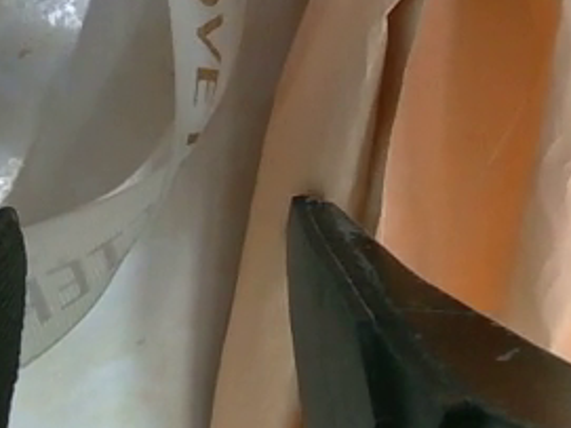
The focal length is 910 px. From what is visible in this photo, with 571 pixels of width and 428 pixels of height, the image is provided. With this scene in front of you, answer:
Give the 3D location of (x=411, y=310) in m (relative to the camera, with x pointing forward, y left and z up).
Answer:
(0.102, -0.013, -0.010)

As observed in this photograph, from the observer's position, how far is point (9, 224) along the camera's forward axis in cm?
13.2

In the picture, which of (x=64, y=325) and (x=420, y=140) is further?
(x=64, y=325)

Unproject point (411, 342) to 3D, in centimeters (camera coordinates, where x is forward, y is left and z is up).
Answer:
(9.3, -1.2, -1.2)

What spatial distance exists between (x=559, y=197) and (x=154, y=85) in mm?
72

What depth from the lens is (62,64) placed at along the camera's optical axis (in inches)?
5.99

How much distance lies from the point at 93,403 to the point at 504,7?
11.3 centimetres

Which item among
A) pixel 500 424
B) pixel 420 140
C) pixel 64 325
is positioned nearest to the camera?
pixel 500 424

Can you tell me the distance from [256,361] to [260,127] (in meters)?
0.045

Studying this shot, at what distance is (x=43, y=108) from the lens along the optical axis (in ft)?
0.504

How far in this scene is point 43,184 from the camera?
0.160 meters

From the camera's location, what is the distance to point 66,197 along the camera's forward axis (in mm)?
164

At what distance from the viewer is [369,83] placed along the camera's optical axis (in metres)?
0.136

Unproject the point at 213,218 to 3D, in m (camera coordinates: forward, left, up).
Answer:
(0.186, 0.015, -0.001)

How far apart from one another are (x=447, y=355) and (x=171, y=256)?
0.334ft

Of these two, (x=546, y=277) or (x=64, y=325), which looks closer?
(x=546, y=277)

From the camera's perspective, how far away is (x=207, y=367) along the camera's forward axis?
0.203 m

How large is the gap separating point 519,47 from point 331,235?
0.039 meters

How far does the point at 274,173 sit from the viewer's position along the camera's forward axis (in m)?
0.161

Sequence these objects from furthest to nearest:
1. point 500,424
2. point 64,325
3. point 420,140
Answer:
point 64,325, point 420,140, point 500,424

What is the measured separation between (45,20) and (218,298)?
0.245ft

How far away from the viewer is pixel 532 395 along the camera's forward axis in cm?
7.7
